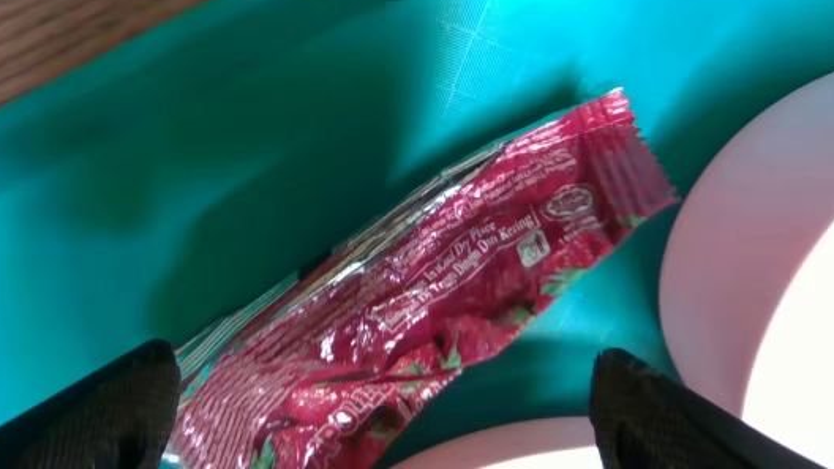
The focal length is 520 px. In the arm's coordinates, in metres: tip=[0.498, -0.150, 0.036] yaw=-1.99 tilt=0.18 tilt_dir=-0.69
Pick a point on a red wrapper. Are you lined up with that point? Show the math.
Red wrapper: pixel (432, 294)
Going straight down, the gripper lands at: (378, 318)
Gap right in the picture ≈ 0.011 m
Gap up in the picture ≈ 0.005 m
Picture right, in the arm's axes = (cos(yaw), sin(yaw)) = (cos(-1.99), sin(-1.99)) = (-0.407, -0.913)
Picture up, in the arm's axes = (-sin(yaw), cos(yaw)) = (0.913, -0.407)
Move = gap right · picture right + gap up · picture up = 0.011 · (-0.407, -0.913) + 0.005 · (0.913, -0.407) = (0.000, -0.012) m
Target = tip + move = (0.498, -0.150) + (0.000, -0.012) = (0.498, -0.162) m
Length of the move = √(0.000² + (-0.012)²) = 0.012 m
Lined up (within 0.02 m)? 0.012 < 0.02, so yes
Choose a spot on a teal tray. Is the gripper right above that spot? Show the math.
Teal tray: pixel (196, 138)
Going straight down, the gripper lands at: (378, 318)
Gap right in the picture ≈ -0.041 m
Gap up in the picture ≈ 0.036 m
Picture right, in the arm's axes = (cos(yaw), sin(yaw)) = (cos(-1.99), sin(-1.99)) = (-0.407, -0.913)
Picture up, in the arm's axes = (-sin(yaw), cos(yaw)) = (0.913, -0.407)
Move = gap right · picture right + gap up · picture up = -0.041 · (-0.407, -0.913) + 0.036 · (0.913, -0.407) = (0.050, 0.023) m
Target = tip + move = (0.498, -0.150) + (0.050, 0.023) = (0.548, -0.127) m
Length of the move = √(0.050² + 0.023²) = 0.055 m
Lined up (within 0.02 m)? 0.055 ≥ 0.02, so no
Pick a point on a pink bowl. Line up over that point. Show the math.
Pink bowl: pixel (765, 264)
Going straight down, the gripper lands at: (378, 318)
Gap right in the picture ≈ 0.065 m
Gap up in the picture ≈ 0.022 m
Picture right, in the arm's axes = (cos(yaw), sin(yaw)) = (cos(-1.99), sin(-1.99)) = (-0.407, -0.913)
Picture up, in the arm's axes = (-sin(yaw), cos(yaw)) = (0.913, -0.407)
Move = gap right · picture right + gap up · picture up = 0.065 · (-0.407, -0.913) + 0.022 · (0.913, -0.407) = (-0.006, -0.068) m
Target = tip + move = (0.498, -0.150) + (-0.006, -0.068) = (0.492, -0.218) m
Length of the move = √((-0.006)² + (-0.068)²) = 0.068 m
Lined up before the move (within 0.02 m)? 0.068 ≥ 0.02, so no
